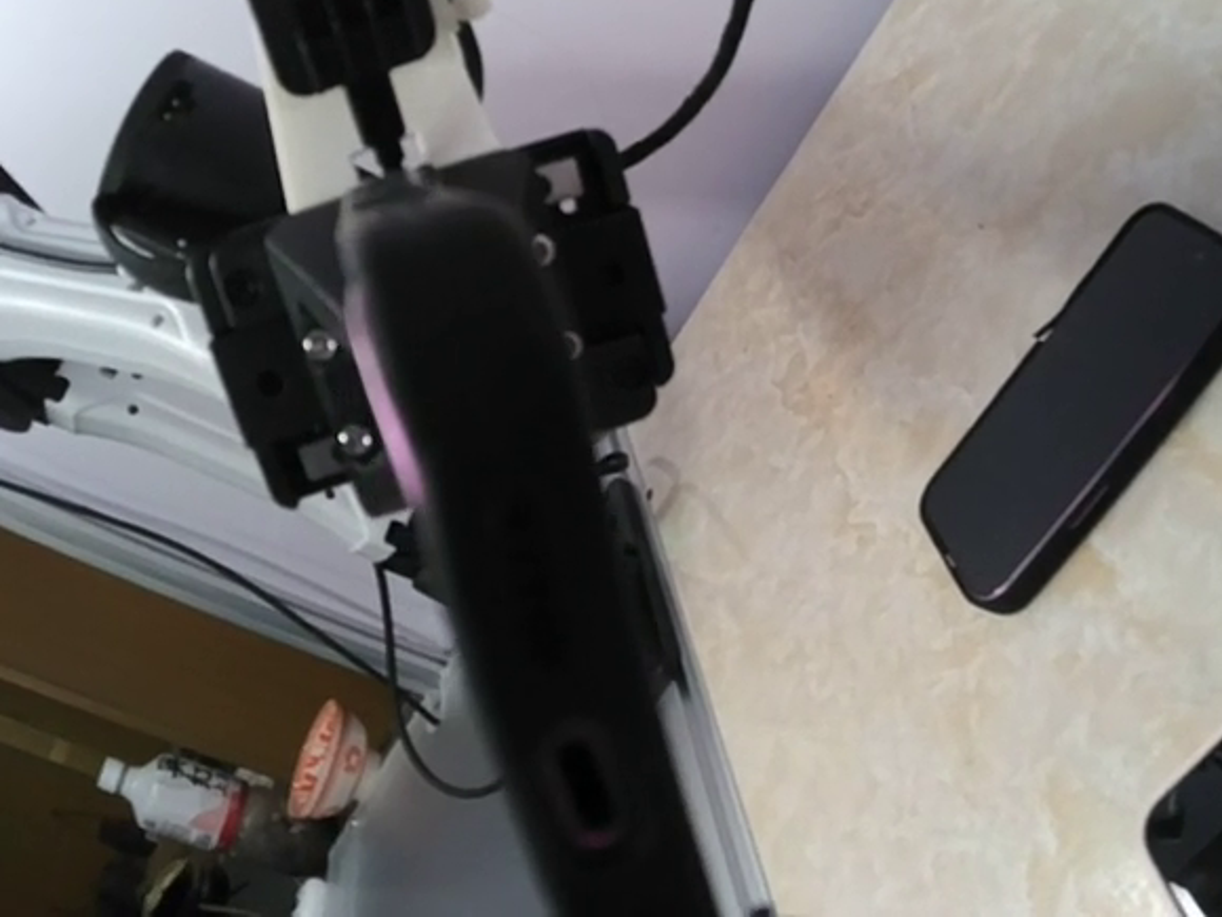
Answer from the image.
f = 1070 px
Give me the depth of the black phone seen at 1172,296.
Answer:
About 34.0 centimetres from the camera.
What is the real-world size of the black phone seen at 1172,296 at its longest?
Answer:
Maybe 15.0 centimetres.
